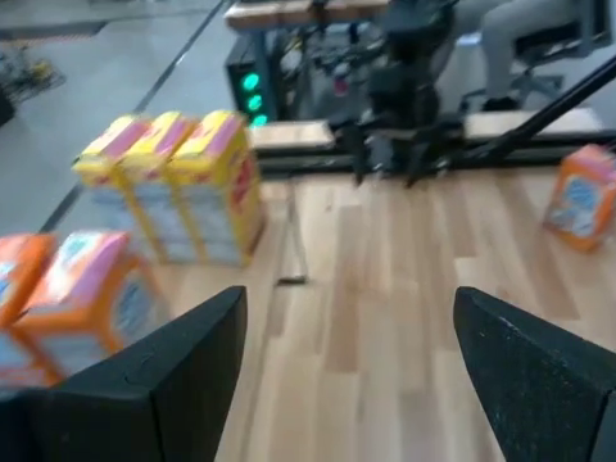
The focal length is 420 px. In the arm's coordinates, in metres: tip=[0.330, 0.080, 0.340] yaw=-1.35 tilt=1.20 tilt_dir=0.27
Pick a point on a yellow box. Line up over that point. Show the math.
Yellow box: at (143, 164)
Going straight down, the gripper lands: below the image
Offset right in the image ~ -0.165 m
Offset up in the image ~ 0.220 m
Image right, in the arm's axes = (cos(yaw), sin(yaw)) = (cos(-1.35), sin(-1.35)) = (0.219, -0.976)
Image up, in the arm's axes = (-sin(yaw), cos(yaw)) = (0.976, 0.219)
Move = offset right * image right + offset up * image up = -0.165 * (0.219, -0.976) + 0.220 * (0.976, 0.219) = (0.179, 0.209) m
New position = tip + move = (0.330, 0.080) + (0.179, 0.209) = (0.509, 0.289) m
Distance to move = sqrt(0.179**2 + 0.209**2) = 0.275 m
Lined up before moving (within 0.02 m)? 0.275 >= 0.02, so no
